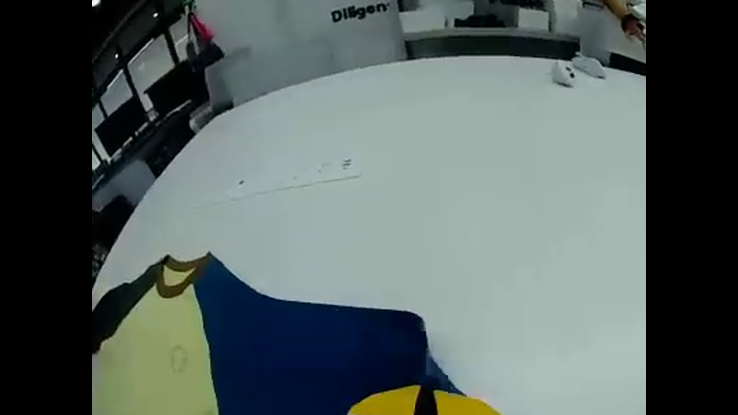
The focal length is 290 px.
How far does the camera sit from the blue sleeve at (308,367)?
20.7 cm
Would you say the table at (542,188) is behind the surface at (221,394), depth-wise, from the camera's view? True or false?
true
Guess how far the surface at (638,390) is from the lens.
11.1 cm
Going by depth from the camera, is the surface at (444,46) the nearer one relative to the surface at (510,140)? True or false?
false
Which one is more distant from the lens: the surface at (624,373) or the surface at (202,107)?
the surface at (202,107)
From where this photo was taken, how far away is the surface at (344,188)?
37.9 cm
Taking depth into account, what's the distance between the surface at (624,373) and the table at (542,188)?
22.3 cm
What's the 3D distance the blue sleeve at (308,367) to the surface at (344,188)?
23.0 cm
